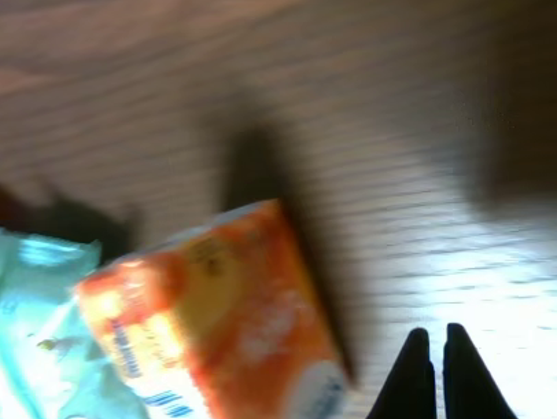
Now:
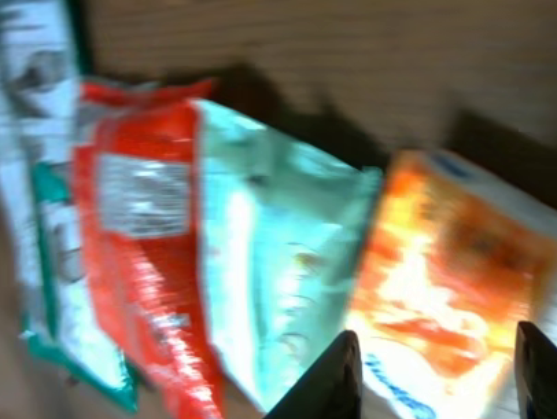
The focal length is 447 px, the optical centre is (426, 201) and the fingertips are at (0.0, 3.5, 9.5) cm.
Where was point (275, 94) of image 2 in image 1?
[7, 193]
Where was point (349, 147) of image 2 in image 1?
[89, 226]
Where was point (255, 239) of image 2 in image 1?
[1, 343]
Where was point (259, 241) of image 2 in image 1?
[2, 342]
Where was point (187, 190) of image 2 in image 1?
out of view
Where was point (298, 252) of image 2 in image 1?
[38, 341]
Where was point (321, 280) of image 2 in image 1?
[81, 357]
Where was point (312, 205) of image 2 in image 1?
[45, 292]
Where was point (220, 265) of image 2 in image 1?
out of view
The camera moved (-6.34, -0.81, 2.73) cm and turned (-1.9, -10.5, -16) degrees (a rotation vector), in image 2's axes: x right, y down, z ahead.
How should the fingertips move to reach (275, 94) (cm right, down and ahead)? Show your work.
In image 1: (7, 193)
Lens distortion: small
Without the rotation = (7, 193) rotated by (1.9, 10.5, 16) degrees = (154, 90)
Parallax in x = 154 - 275 = -121 px
Pixels from centre = 154 - 426 = -272 px
Depth = (focal length · move right - pixels from centre · move ahead) / parallax = (447 · (-6.34) - (-272) · 2.73) / (-121) = (-2833.98 - (-742.56)) / (-121) = -2091.42 / (-121) = 17.3 cm
Right of the camera = (x - centre x) · depth / focal length = (275 - 426) · 17.3 / 447 = -5.8 cm
Down from the camera = (y - centre y) · depth / focal length = (94 - 201) · 17.3 / 447 = -4.1 cm
Offset = (right, down, depth) - fingertips = (-5.8, -4.1, 17.3) - (0.0, 3.5, 9.5) = (-5.8, -7.6, 7.8) cm
Between the fingers? no
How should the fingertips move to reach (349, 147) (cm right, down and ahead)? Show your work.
In image 1: (89, 226)
Lens distortion: small
Without the rotation = (89, 226) rotated by (1.9, 10.5, 16) degrees = (209, 136)
Parallax in x = 209 - 349 = -140 px
Pixels from centre = 209 - 426 = -217 px
Depth = (focal length · move right - pixels from centre · move ahead) / parallax = (447 · (-6.34) - (-217) · 2.73) / (-140) = (-2833.98 - (-592.41)) / (-140) = -2241.57 / (-140) = 16.0 cm
Right of the camera = (x - centre x) · depth / focal length = (349 - 426) · 16.0 / 447 = -2.8 cm
Down from the camera = (y - centre y) · depth / focal length = (147 - 201) · 16.0 / 447 = -1.9 cm
Offset = (right, down, depth) - fingertips = (-2.8, -1.9, 16.0) - (0.0, 3.5, 9.5) = (-2.8, -5.4, 6.5) cm
Between the fingers? no
